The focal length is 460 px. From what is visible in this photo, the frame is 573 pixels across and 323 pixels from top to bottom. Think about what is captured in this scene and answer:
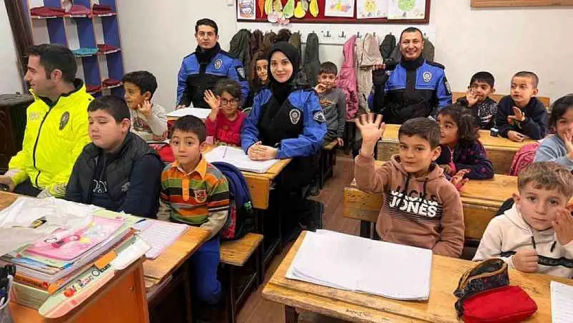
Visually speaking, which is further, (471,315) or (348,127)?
(348,127)

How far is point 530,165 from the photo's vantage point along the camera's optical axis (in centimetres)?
162

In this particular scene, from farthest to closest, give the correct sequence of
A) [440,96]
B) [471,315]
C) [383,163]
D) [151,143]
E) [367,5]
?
[367,5] → [440,96] → [151,143] → [383,163] → [471,315]

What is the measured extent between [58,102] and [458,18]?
384 centimetres

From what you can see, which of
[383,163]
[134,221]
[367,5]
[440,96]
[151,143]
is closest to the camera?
[134,221]

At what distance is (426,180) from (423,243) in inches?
10.7

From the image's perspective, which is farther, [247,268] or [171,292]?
[247,268]

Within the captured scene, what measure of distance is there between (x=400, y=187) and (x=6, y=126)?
13.1 ft

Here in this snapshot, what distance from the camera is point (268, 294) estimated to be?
4.42ft

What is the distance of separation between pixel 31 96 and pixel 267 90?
2.86m

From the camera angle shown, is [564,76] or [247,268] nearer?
[247,268]

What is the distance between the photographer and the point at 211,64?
428 cm

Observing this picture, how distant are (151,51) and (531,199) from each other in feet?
18.1

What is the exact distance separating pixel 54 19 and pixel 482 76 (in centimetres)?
455

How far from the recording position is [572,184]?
1.54m

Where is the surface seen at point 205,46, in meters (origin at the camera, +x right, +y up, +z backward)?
(-0.75, 1.06, -4.25)

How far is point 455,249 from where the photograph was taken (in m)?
1.95

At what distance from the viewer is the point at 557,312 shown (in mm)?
1243

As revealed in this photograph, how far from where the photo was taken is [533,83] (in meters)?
3.43

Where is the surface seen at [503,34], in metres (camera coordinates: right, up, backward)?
(2.13, 1.25, -4.52)

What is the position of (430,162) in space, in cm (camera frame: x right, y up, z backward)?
(62, 0, -198)

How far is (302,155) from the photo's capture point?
2.90 m

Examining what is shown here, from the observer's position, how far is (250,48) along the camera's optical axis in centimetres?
532
